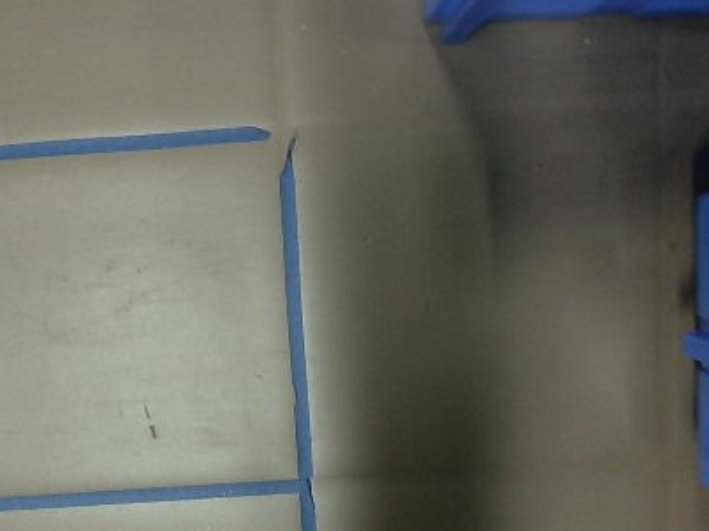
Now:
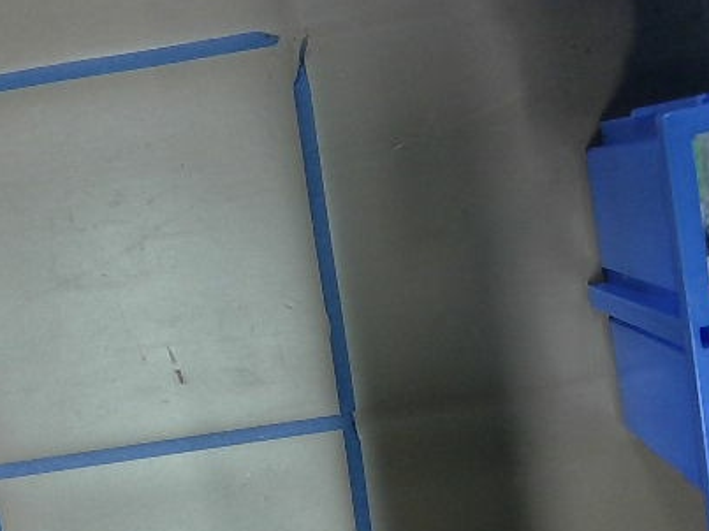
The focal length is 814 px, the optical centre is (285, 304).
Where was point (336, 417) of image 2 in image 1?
[295, 481]
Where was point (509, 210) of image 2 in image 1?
[468, 306]
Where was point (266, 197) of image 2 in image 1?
[247, 276]
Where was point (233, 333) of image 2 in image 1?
[206, 396]
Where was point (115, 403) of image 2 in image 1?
[91, 451]
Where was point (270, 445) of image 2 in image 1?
[231, 503]
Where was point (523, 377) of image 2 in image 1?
[470, 460]
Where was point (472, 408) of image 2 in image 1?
[421, 485]
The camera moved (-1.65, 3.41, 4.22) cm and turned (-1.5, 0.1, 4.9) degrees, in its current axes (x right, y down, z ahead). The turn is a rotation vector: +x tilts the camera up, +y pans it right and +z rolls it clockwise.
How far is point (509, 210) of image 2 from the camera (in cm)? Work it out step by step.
Same point in image 1: (468, 306)
Lens distortion: small
With the camera's turn undone = (468, 306) rotated by (1.5, -0.1, -4.9) degrees = (465, 269)
Parallax in y = 269 - 210 = 59 px
Pixels from centre = 269 - 304 = -35 px
Depth = (focal length · move down - pixels from centre · move ahead) / parallax = (814 · 3.41 - (-35) · 4.22) / 59 = (2775.74 - (-147.7)) / 59 = 2923.44 / 59 = 49.5 cm
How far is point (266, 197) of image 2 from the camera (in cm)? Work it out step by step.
Same point in image 1: (247, 276)
Lens distortion: small
With the camera's turn undone = (247, 276) rotated by (1.5, -0.1, -4.9) degrees = (242, 258)
Parallax in y = 258 - 197 = 61 px
Pixels from centre = 258 - 304 = -46 px
Depth = (focal length · move down - pixels from centre · move ahead) / parallax = (814 · 3.41 - (-46) · 4.22) / 61 = (2775.74 - (-194.12)) / 61 = 2969.86 / 61 = 48.7 cm
